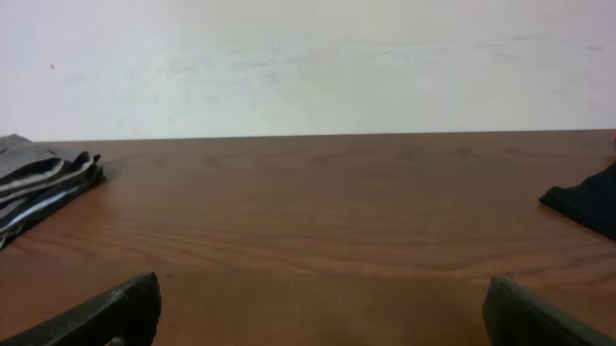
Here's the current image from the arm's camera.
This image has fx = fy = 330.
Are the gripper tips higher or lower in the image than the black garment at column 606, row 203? Lower
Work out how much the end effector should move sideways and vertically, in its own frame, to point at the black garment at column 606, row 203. 31.3 cm to the right, 10.2 cm down
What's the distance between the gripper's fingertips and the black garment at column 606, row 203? Approx. 41.3 cm
